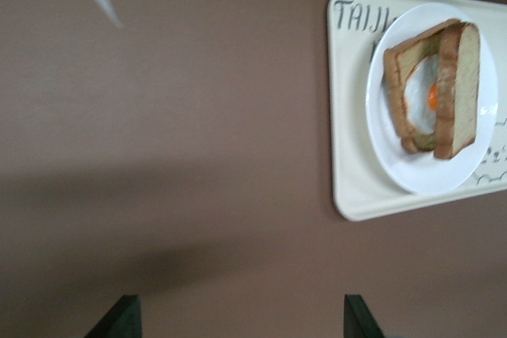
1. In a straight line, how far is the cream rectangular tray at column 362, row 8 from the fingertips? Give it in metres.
About 0.354 metres.
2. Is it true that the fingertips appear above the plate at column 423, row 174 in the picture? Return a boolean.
False.
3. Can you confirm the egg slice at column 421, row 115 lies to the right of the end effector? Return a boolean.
true
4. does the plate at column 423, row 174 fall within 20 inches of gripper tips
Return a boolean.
true
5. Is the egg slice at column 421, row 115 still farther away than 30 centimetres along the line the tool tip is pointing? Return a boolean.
false
